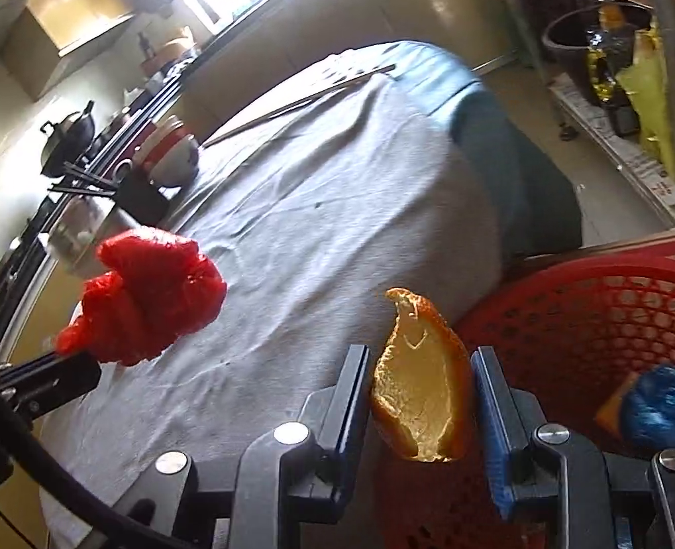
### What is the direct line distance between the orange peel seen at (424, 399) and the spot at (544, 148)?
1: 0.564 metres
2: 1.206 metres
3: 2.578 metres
2

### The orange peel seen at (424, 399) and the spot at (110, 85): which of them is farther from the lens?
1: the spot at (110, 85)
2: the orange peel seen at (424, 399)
1

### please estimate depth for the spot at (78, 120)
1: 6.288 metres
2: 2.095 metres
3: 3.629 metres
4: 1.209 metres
4

